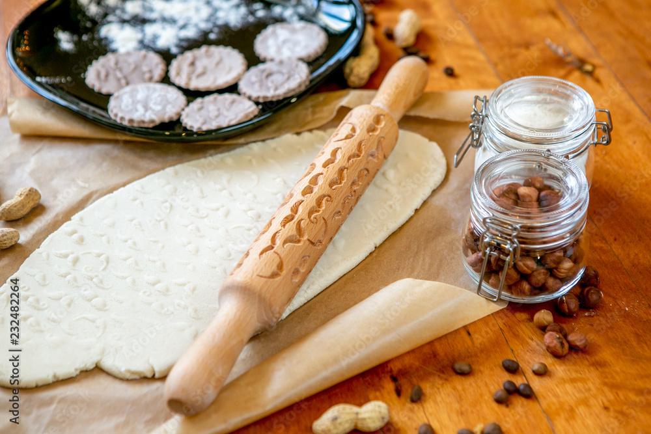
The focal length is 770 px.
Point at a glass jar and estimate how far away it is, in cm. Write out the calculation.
Location: (538, 122)
Endpoints: (472, 122), (612, 123)
Size in pixels = sqrt((612 - 472)^2 + (123 - 122)^2) = 140 px
Actual size: about 11.8 cm
Depth = focal length * actual size / size in pixels = 770 * 11.8 / 140 = 64.9 cm
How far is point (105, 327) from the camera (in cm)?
61.5
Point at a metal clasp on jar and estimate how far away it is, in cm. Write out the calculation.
Location: (499, 248)
Endpoints: (491, 300), (502, 220)
Size in pixels = sqrt((502 - 491)^2 + (300 - 220)^2) = 81 px
Actual size: about 6.1 cm
Depth = focal length * actual size / size in pixels = 770 * 6.1 / 81 = 58.0 cm
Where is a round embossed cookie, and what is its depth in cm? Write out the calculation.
Location: (124, 70)
Endpoints: (85, 78), (165, 63)
Size in pixels = sqrt((165 - 85)^2 + (78 - 63)^2) = 81 px
Actual size: about 8.3 cm
Depth = focal length * actual size / size in pixels = 770 * 8.3 / 81 = 78.9 cm
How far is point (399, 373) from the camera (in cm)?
60.0
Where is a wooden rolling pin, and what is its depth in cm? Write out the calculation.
Location: (295, 238)
Endpoints: (172, 410), (420, 61)
Size in pixels = sqrt((420 - 172)^2 + (410 - 61)^2) = 428 px
Actual size: about 34.0 cm
Depth = focal length * actual size / size in pixels = 770 * 34.0 / 428 = 61.2 cm
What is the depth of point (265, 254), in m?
0.596
